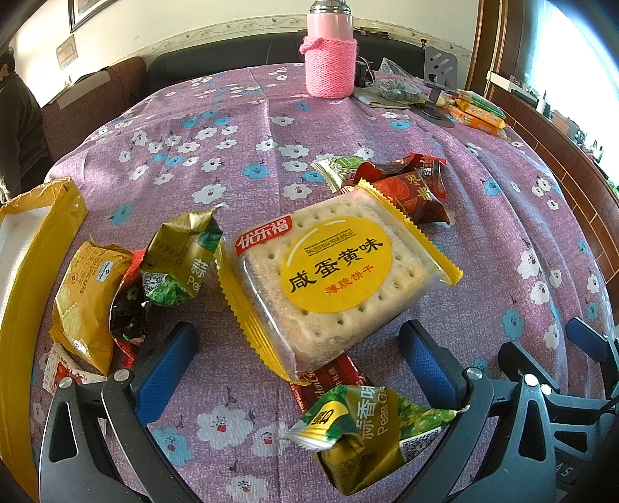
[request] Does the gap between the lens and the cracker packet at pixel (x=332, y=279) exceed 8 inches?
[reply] no
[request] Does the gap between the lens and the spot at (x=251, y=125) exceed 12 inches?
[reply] no
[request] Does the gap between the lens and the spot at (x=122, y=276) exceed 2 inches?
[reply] yes
